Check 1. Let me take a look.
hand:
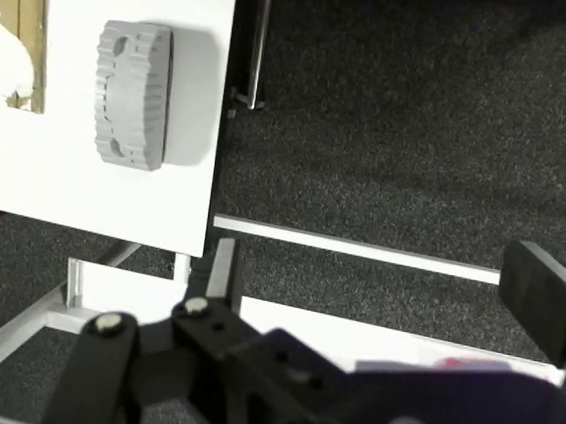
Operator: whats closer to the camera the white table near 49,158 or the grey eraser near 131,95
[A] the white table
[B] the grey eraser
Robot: B
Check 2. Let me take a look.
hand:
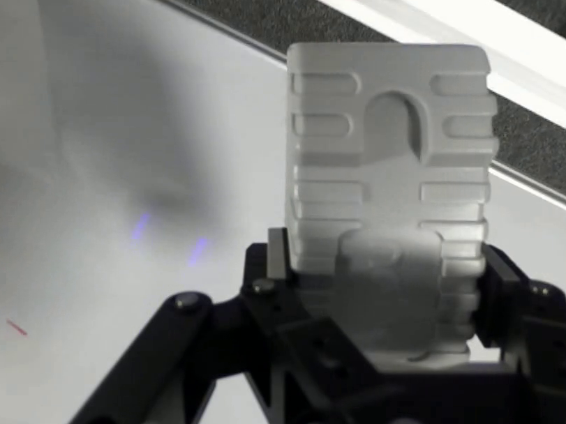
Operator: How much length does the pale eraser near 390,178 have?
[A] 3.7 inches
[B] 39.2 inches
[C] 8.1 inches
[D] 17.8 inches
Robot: A
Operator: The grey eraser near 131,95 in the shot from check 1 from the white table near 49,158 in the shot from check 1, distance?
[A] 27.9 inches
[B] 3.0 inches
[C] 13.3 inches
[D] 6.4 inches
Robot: D
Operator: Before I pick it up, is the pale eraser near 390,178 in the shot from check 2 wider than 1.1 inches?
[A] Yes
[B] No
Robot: A
